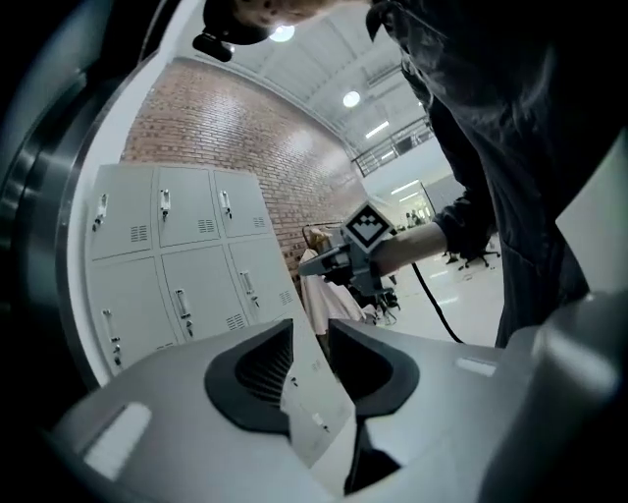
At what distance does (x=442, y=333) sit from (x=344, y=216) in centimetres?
263.6

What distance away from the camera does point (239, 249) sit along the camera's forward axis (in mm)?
684

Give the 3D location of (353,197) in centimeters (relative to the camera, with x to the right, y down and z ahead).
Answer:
(109.5, -142.0, 392.3)

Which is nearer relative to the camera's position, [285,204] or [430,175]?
[285,204]

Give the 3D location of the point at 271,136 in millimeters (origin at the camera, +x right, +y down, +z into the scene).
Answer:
(-708, -1862, 2046)

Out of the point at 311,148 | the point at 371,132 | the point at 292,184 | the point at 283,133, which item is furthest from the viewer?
the point at 371,132

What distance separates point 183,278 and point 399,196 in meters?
5.951

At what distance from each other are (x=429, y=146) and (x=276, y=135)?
559.4cm

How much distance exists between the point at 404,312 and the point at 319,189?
272.2 centimetres

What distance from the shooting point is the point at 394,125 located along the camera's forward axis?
4.612m

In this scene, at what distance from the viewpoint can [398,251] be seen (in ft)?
0.776

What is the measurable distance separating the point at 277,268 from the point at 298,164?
2.194 meters

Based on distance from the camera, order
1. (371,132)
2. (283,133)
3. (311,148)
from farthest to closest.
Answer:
(371,132), (311,148), (283,133)

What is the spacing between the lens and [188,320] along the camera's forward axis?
1.381 ft

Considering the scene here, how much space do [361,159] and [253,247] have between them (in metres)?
6.192

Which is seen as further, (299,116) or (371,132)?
(371,132)

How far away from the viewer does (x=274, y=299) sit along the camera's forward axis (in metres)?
0.725

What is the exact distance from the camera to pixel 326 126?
4.857 meters

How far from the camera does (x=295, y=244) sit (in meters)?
1.629

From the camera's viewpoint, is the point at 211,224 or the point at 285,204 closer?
the point at 211,224

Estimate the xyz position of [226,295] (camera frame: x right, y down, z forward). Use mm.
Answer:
(-376, 198, 563)

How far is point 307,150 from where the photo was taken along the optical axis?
284.5 cm

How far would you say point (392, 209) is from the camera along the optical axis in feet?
16.164
